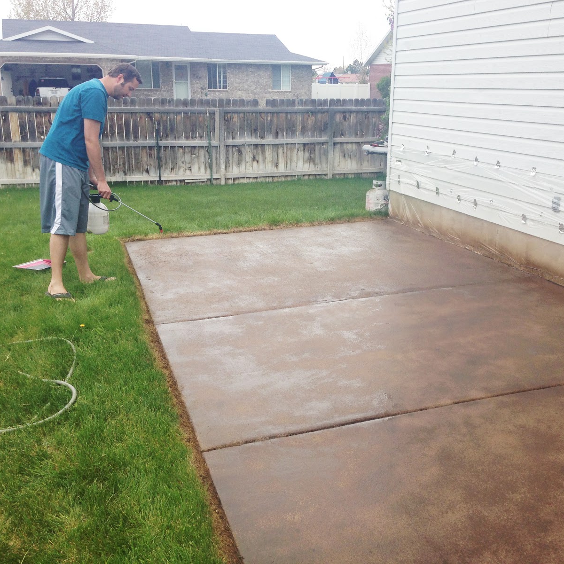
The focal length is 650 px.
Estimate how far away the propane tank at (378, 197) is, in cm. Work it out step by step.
Edges: (376, 180), (376, 211)
Actual span: about 39.6 cm
Span in pixels = 211 - 180 = 31 px
Distance = focal length * actual span / span in pixels = 650 * 39.6 / 31 = 830.3 cm
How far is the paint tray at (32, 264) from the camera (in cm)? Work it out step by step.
Edges: (12, 267), (51, 262)
Actual span: about 32.7 cm
Span in pixels = sqrt((51 - 12)^2 + (267 - 262)^2) = 39 px
Distance = focal length * actual span / span in pixels = 650 * 32.7 / 39 = 545.0 cm
